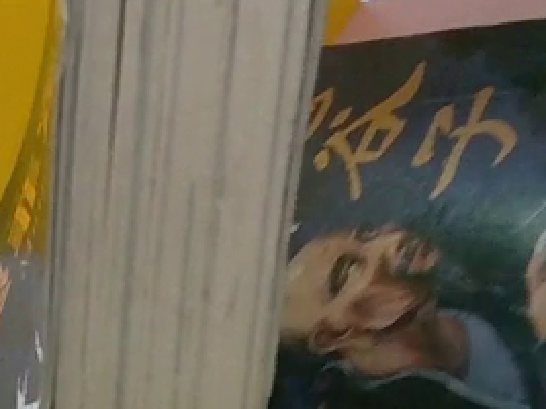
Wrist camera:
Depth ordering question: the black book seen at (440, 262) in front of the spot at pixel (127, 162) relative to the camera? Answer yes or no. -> no
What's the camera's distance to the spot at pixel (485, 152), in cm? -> roughly 21.3 centimeters
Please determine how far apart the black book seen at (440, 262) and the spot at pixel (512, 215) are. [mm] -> roughly 20 millimeters
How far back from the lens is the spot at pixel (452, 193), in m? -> roughly 0.212 meters
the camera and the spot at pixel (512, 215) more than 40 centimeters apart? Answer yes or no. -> no
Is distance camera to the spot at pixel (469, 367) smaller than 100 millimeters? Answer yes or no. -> no
